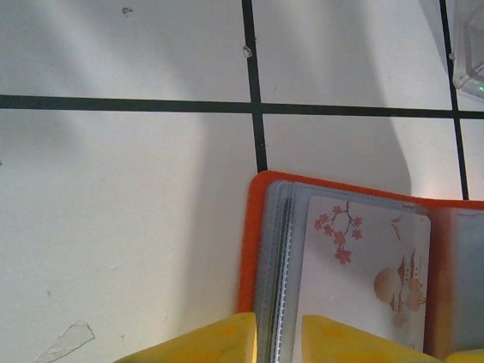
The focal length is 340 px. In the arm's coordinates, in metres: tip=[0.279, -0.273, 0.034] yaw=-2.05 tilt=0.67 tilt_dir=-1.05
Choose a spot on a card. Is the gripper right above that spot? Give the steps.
Card: pixel (365, 251)
Where the gripper would land: (255, 316)
Error right in the image ≈ 0.040 m
Error up in the image ≈ 0.020 m
Image right, in the arm's axes = (cos(yaw), sin(yaw)) = (cos(-2.05), sin(-2.05)) = (-0.461, -0.887)
Image up, in the arm's axes = (-sin(yaw), cos(yaw)) = (0.887, -0.461)
Move = error right × image right + error up × image up = 0.040 × (-0.461, -0.887) + 0.020 × (0.887, -0.461) = (-0.001, -0.045) m
Target = tip + move = (0.279, -0.273) + (-0.001, -0.045) = (0.278, -0.318) m
Length of the move = √((-0.001)² + (-0.045)²) = 0.045 m
Lined up (within 0.02 m)? 0.045 ≥ 0.02, so no
